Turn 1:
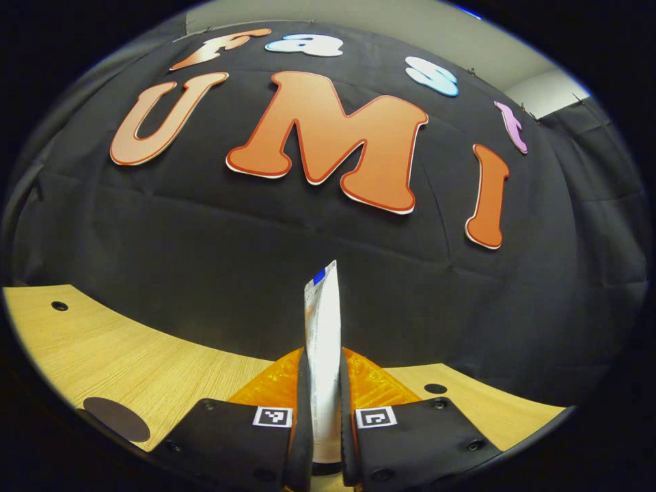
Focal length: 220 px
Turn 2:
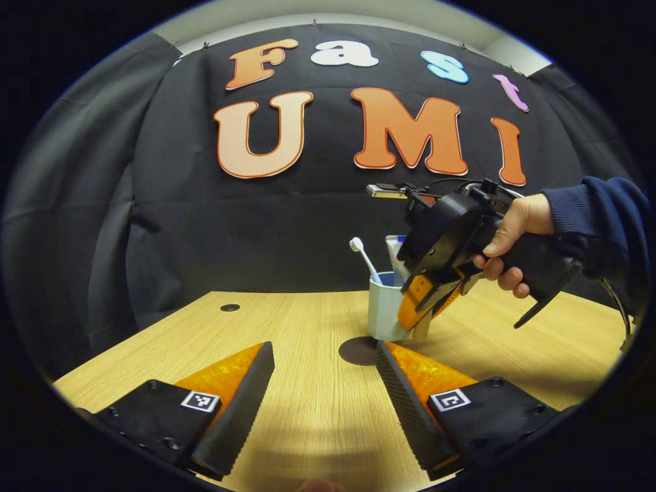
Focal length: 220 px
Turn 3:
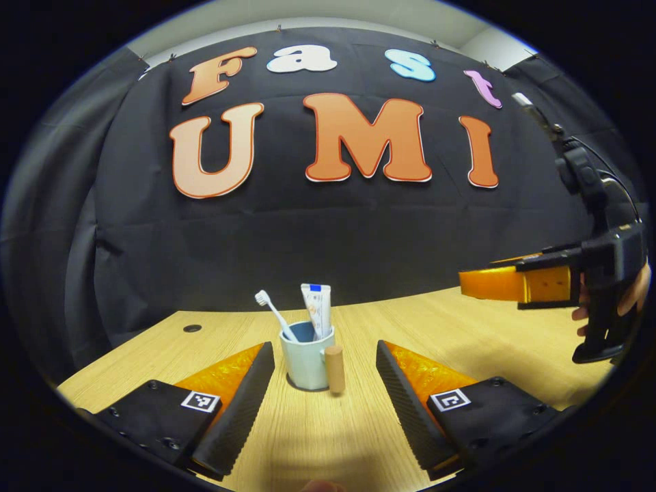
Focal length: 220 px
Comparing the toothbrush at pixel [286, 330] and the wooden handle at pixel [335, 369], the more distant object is the toothbrush.
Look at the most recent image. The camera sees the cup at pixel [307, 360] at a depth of 26.7 centimetres.
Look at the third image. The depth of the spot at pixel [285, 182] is 57.0 centimetres.
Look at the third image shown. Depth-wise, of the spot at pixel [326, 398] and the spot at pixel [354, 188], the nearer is the spot at pixel [326, 398].
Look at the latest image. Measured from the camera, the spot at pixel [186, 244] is 56.9 centimetres away.
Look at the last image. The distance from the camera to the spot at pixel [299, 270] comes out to 62.8 centimetres.
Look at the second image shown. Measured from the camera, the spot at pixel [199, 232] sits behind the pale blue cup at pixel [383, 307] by 32.6 centimetres.
